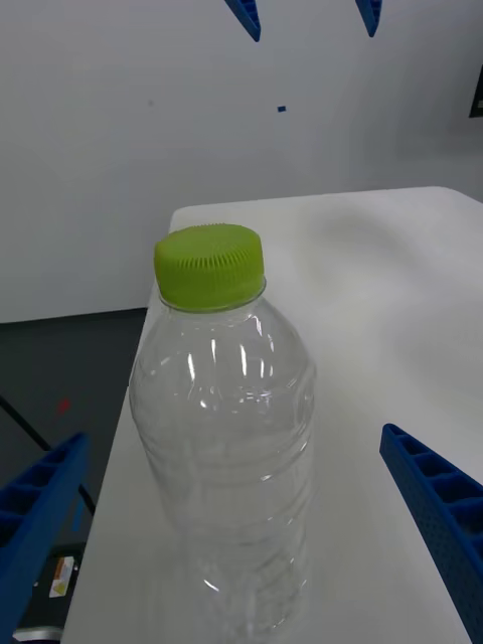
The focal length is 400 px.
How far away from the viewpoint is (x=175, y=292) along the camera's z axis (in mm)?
106

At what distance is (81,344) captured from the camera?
5.887 ft

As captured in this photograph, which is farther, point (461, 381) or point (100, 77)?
point (100, 77)

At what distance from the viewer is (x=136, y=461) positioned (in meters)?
0.290

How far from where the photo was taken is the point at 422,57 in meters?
1.492

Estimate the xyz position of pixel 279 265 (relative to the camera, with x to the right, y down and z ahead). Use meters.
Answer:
(0.061, -0.088, 0.579)

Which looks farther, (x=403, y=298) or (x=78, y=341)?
(x=78, y=341)

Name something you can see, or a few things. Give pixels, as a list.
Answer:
- bottle (226, 424)

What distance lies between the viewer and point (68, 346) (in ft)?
5.859

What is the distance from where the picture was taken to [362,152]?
165.8cm

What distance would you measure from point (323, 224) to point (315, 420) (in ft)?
1.566

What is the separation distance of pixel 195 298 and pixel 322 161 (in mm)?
1741

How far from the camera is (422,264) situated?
1.819 ft

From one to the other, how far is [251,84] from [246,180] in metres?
0.356

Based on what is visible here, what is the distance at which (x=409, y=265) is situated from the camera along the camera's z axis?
55.4 cm

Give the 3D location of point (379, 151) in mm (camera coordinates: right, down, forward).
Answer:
(603, -737, 1663)

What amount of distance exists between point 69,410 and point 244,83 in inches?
54.64

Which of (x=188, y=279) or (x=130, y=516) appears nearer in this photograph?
(x=188, y=279)
